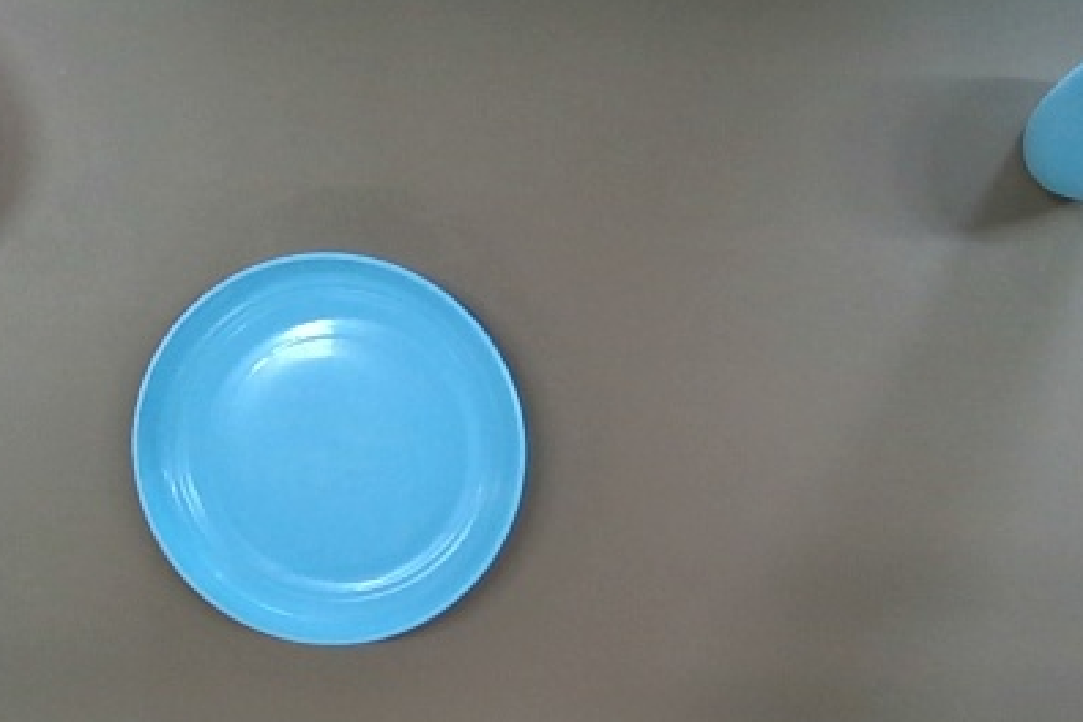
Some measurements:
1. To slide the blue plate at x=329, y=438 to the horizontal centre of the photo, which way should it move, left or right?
right
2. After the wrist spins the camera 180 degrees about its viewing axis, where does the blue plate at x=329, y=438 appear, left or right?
right
